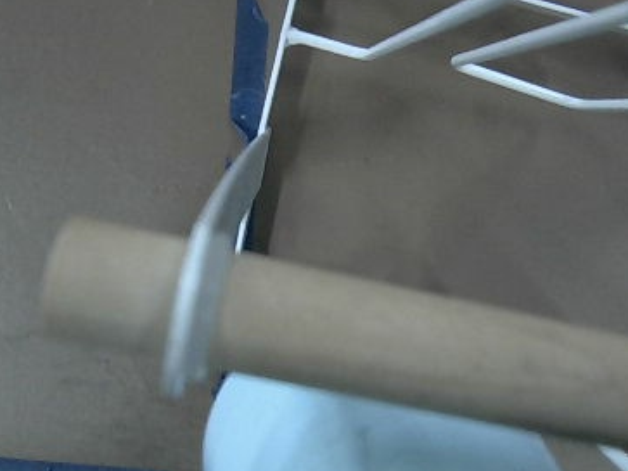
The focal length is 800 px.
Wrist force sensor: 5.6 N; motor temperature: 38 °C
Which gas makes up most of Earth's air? Nitrogen makes up most of Earth's air.
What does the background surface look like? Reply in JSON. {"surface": "flat, plain brown"}
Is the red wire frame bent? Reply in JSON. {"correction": "The wire frame is white, not red.", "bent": true}
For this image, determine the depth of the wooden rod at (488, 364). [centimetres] Somewhere near 8.3 centimetres.
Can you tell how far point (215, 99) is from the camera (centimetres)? Close to 25.3 centimetres.
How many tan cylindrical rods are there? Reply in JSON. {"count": 1}
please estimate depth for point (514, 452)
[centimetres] Point (514, 452) sits about 12.2 centimetres away.
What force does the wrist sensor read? The wrist sensor reads 5.6 N.
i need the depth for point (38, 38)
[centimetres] 25.0 centimetres from the camera.
